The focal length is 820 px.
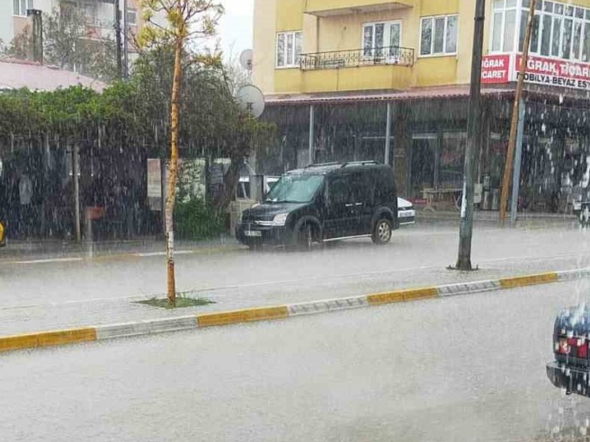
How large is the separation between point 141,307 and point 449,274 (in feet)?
19.8

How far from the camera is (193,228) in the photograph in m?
21.7

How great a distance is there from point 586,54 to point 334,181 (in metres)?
18.7

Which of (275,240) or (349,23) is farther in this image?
(349,23)

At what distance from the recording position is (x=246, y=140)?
2213cm

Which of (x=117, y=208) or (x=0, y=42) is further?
(x=0, y=42)

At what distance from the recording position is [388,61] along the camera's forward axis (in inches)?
1368

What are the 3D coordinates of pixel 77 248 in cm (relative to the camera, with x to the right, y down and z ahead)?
(-523, 66, 1947)

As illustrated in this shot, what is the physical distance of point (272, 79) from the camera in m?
39.5

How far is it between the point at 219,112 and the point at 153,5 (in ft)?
34.2

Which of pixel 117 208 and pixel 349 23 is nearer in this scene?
pixel 117 208

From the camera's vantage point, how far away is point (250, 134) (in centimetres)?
2209

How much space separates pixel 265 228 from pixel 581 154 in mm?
21930

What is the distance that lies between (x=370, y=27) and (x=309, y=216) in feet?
62.9

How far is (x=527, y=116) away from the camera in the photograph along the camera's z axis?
32.6 meters

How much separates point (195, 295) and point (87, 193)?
37.0ft

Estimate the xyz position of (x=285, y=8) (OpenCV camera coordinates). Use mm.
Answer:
(-464, -10057, 38909)

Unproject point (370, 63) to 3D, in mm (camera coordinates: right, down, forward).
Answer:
(3198, -6748, 35237)

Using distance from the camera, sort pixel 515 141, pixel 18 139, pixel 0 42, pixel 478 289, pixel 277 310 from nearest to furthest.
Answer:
1. pixel 277 310
2. pixel 478 289
3. pixel 18 139
4. pixel 515 141
5. pixel 0 42

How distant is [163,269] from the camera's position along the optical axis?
16.0 m

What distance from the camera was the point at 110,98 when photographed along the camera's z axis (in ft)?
65.4

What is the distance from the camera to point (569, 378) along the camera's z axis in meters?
6.25

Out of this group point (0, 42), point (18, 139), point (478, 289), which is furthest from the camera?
point (0, 42)
